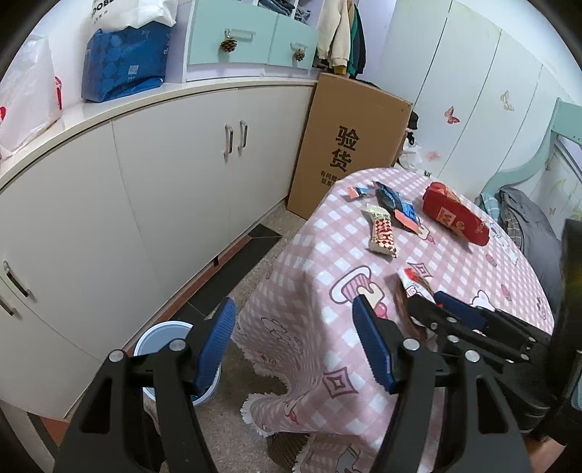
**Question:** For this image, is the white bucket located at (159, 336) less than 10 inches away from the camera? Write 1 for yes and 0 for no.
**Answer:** 0

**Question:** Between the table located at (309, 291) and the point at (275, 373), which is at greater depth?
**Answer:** Looks like the point at (275, 373).

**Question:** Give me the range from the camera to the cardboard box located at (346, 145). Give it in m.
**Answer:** Close to 0.972 meters.

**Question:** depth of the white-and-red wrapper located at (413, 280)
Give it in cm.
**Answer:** About 19.4 centimeters from the camera.

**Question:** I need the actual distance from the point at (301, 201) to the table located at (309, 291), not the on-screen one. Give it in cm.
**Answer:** About 114.6 centimeters apart.

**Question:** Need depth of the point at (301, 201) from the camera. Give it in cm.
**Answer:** Its depth is about 129.3 centimeters.

